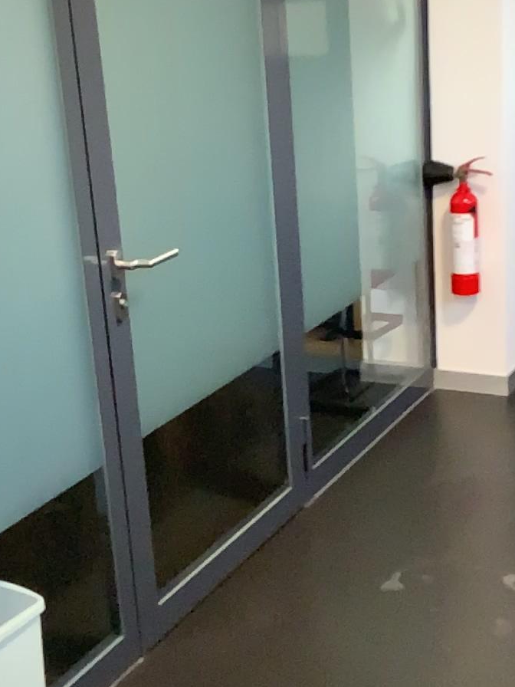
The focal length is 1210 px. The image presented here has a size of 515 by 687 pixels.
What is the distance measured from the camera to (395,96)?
4596 mm

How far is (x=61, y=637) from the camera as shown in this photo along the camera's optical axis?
3152 mm

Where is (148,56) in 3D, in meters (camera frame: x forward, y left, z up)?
(2.91, 0.26, 0.69)

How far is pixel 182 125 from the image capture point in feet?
10.2

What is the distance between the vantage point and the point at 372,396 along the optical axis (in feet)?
15.2

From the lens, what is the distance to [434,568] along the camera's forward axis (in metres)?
3.38

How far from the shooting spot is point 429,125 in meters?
4.56

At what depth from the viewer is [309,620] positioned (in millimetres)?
3168

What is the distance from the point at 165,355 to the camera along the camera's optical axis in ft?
10.6

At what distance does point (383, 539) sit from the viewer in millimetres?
3580
